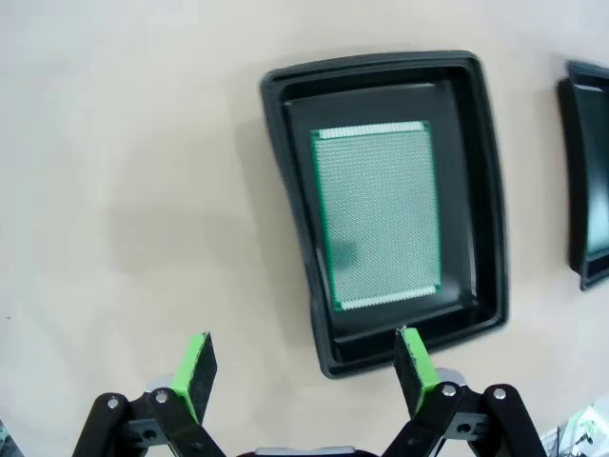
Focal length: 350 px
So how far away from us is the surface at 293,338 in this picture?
About 233 mm
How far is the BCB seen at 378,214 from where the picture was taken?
About 222 mm
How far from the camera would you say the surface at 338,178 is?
About 215 mm
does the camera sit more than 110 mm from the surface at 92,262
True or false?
True
